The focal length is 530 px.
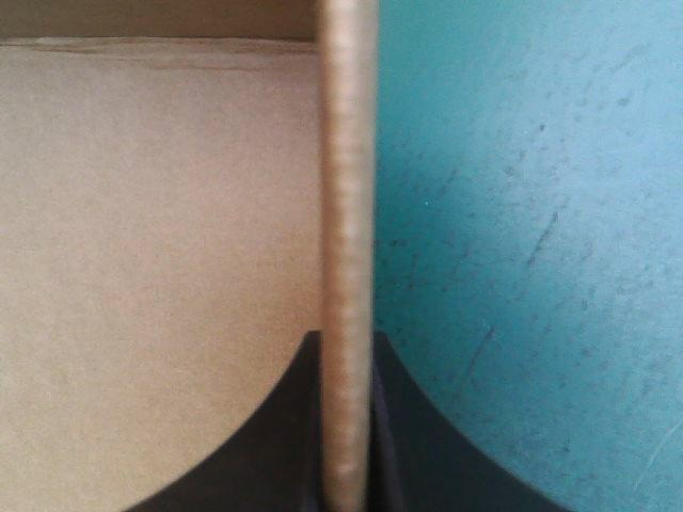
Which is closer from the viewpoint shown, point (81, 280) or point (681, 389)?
point (81, 280)

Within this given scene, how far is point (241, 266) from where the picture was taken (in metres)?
0.155

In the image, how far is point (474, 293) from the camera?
0.232 meters

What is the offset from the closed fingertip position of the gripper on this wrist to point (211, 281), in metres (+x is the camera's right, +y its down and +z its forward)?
(-0.040, -0.017, 0.035)

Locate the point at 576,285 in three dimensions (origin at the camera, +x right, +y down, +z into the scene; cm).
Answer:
(9.7, 2.2, 21.8)

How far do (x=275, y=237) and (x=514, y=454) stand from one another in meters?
0.147

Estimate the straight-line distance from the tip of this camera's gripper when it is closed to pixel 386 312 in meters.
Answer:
0.124

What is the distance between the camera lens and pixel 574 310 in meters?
0.218

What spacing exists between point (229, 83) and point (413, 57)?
5.03 inches

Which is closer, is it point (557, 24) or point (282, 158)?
point (282, 158)

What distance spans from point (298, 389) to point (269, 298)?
66 millimetres

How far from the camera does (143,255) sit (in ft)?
0.525

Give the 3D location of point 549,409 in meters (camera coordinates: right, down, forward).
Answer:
(0.086, 0.073, 0.218)

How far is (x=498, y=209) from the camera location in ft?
0.759

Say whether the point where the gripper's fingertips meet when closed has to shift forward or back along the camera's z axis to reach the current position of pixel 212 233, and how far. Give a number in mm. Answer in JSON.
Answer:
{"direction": "forward", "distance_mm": 33}

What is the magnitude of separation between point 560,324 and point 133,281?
0.545ft

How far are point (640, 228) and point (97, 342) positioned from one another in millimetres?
205

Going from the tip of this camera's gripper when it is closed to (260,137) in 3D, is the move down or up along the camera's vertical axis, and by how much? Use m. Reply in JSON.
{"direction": "up", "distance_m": 0.059}

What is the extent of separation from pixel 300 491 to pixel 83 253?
0.128m

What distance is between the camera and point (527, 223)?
22.7 centimetres

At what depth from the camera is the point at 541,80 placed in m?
0.229

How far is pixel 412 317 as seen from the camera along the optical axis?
0.790 ft

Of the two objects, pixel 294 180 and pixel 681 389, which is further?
pixel 681 389

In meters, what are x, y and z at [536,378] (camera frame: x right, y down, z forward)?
(0.082, 0.061, 0.221)

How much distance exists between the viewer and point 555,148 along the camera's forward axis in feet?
0.738
